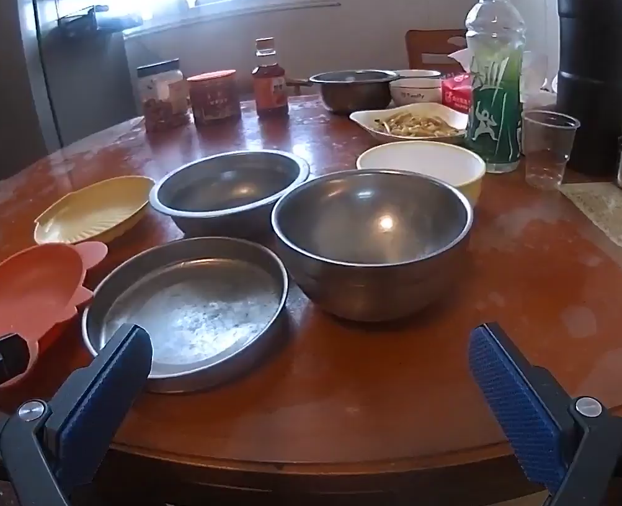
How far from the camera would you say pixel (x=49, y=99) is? I'd say 0.919 m.
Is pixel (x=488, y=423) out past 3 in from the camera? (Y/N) Y
